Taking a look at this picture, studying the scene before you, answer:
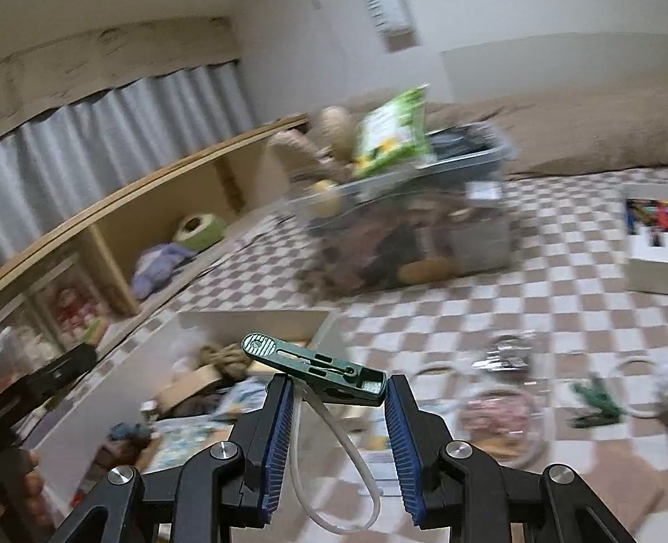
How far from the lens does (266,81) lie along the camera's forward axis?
1390mm

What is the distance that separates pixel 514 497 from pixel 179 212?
1.218 meters

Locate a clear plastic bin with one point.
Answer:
(483, 240)

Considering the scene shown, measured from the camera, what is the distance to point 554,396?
0.273m

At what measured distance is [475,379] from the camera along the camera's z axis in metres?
0.333

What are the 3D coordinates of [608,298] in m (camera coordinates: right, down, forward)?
(0.354, 0.028, 0.348)

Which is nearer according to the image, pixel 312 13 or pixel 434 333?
pixel 434 333

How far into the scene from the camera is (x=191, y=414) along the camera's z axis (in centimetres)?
35.1

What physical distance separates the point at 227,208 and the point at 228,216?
0.031m

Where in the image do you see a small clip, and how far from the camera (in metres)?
(314, 369), 0.114 metres

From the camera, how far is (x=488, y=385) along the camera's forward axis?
31.7 centimetres

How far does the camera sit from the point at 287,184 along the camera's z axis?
3.965ft

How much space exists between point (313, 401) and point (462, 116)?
3.453ft

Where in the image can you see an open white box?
(320, 328)

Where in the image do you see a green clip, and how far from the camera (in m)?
(594,401), 0.231 m

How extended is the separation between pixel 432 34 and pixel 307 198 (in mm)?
946

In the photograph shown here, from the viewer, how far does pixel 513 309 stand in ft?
1.356

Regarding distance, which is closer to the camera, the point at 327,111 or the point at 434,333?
the point at 434,333

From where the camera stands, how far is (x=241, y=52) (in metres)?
1.356

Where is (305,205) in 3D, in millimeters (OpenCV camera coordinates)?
(-45, -104, 542)

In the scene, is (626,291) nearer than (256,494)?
No
